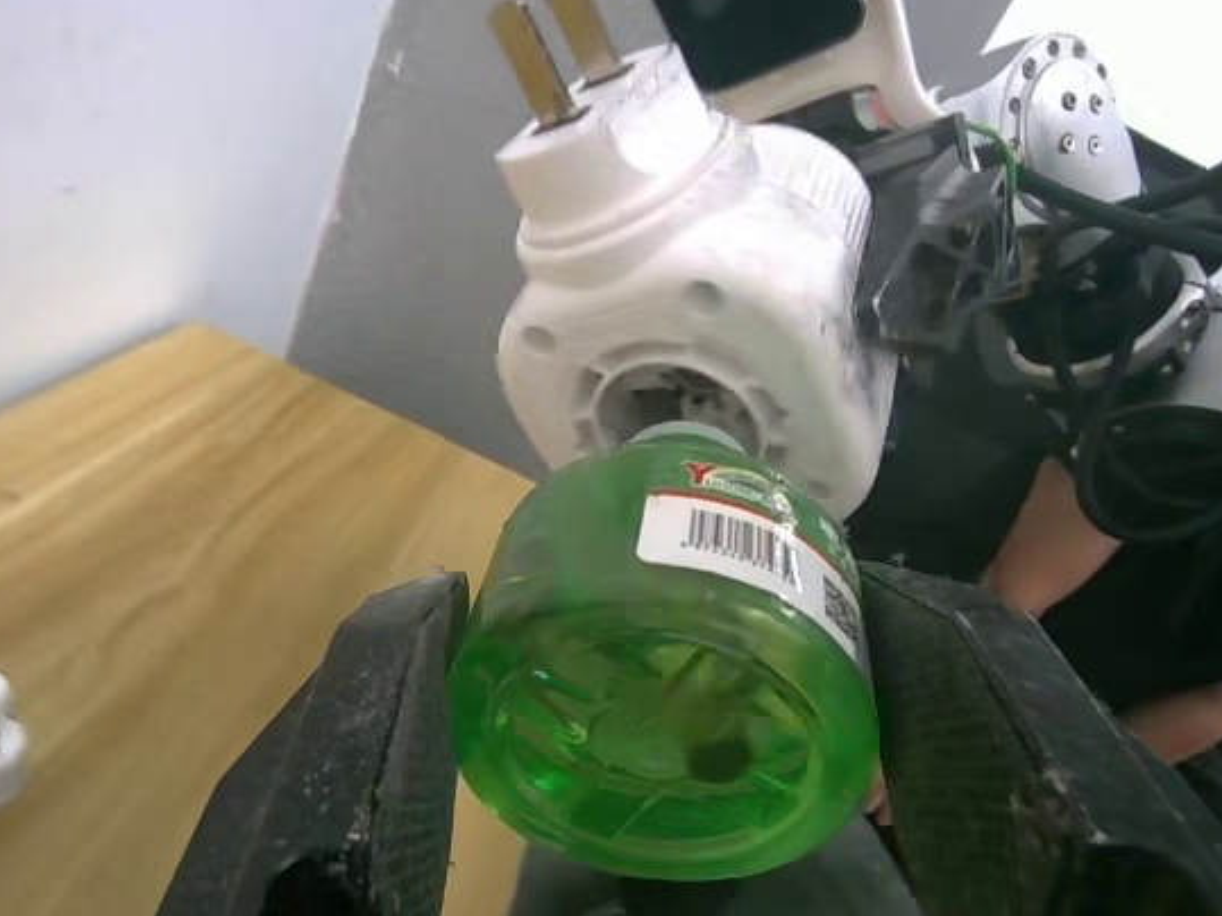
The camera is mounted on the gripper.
2 cm: is the green bottle at (x=667, y=715) wider than that? Yes or no?
yes
What depth does the camera see the green bottle at (x=667, y=715) at?
8.7 cm
